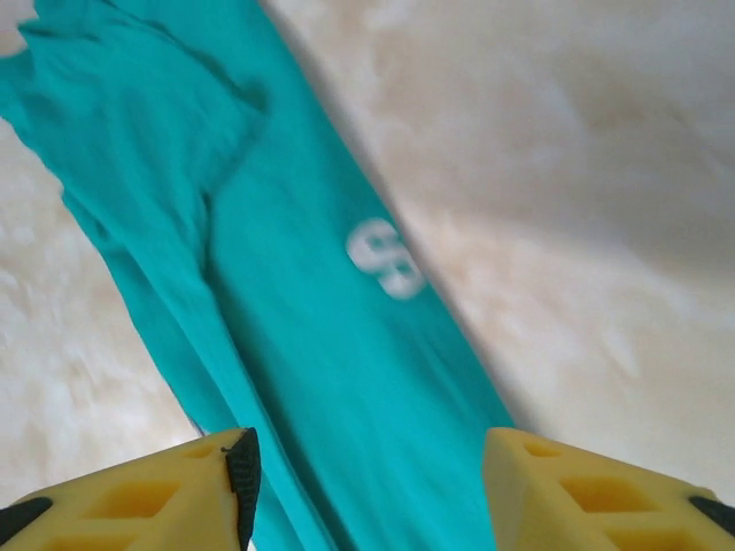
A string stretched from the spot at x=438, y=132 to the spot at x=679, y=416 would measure 142mm.
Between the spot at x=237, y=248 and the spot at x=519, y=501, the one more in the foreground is the spot at x=519, y=501.
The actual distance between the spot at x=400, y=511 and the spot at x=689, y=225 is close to 157mm.
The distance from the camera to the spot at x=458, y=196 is 189mm.
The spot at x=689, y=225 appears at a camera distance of 160mm.
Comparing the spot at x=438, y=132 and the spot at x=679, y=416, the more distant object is the spot at x=438, y=132.
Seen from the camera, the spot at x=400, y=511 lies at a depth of 188mm.
